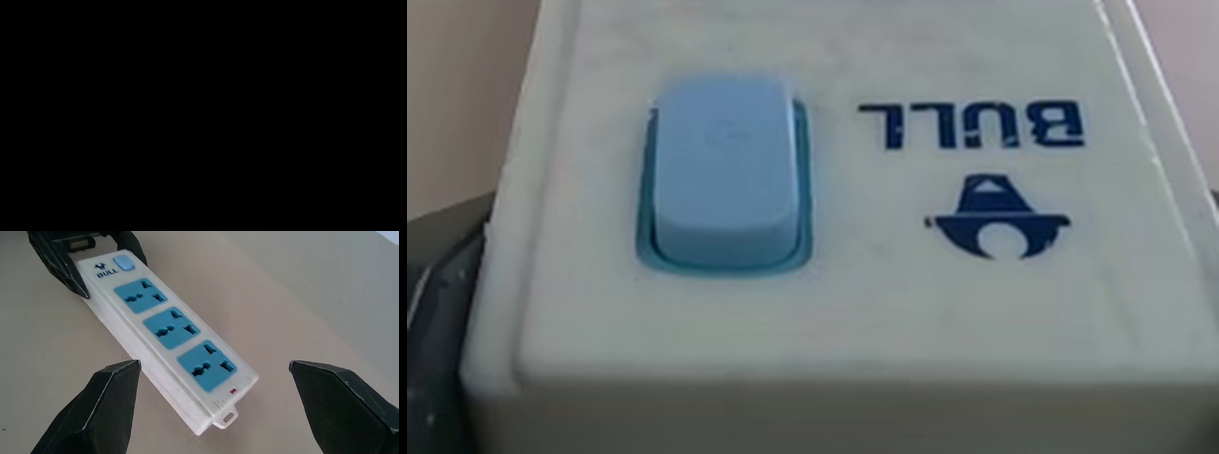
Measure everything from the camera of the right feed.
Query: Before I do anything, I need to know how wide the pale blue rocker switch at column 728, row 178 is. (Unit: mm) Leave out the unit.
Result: 12
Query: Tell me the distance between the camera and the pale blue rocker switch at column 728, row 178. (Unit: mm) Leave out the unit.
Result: 83
